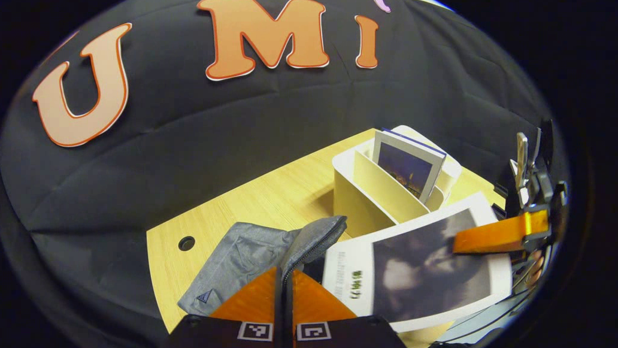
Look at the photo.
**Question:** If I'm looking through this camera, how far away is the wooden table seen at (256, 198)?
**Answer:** roughly 57.6 cm

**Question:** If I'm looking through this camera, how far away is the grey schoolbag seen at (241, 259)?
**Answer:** roughly 35.4 cm

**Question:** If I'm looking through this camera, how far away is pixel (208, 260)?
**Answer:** roughly 34.3 cm

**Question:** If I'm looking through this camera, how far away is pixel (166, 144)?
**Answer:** roughly 36.3 cm

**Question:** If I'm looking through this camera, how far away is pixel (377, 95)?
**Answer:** roughly 78.7 cm

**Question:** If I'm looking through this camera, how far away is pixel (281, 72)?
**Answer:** roughly 45.5 cm

